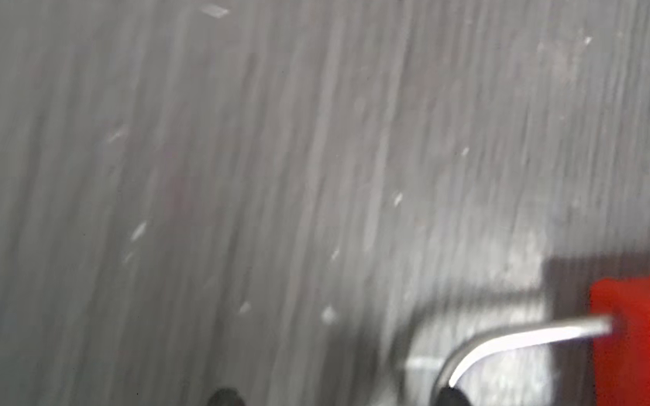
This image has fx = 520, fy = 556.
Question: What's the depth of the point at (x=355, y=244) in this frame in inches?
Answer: 4.4

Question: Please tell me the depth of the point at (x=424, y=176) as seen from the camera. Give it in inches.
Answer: 4.4

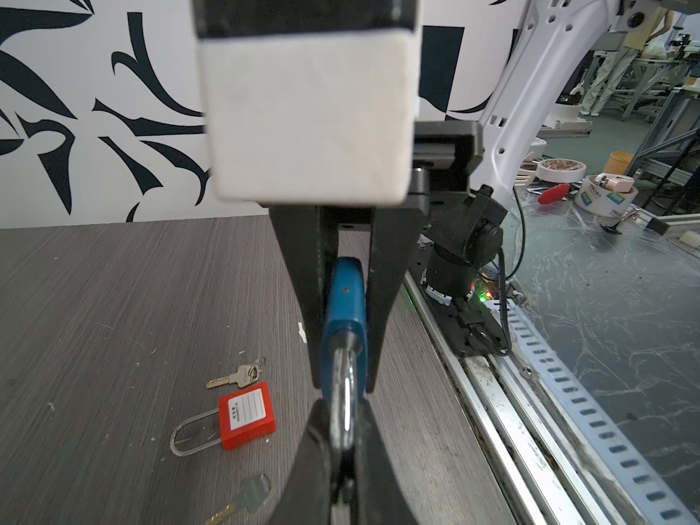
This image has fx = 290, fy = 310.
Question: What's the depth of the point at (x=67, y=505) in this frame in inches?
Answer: 8.8

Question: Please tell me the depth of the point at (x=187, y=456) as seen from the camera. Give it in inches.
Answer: 10.0

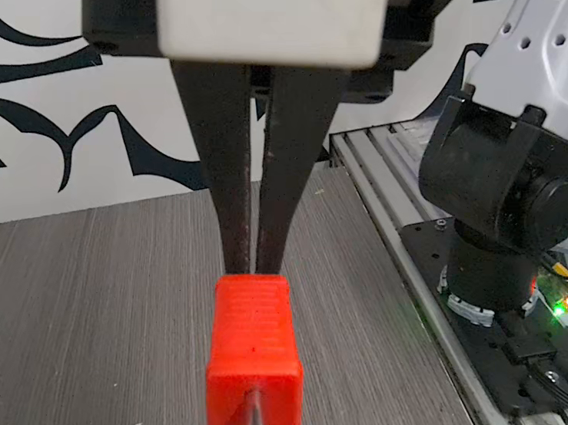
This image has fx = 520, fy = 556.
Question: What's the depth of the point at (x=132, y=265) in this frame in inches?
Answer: 19.5

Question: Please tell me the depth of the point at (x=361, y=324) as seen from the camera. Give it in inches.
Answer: 16.1

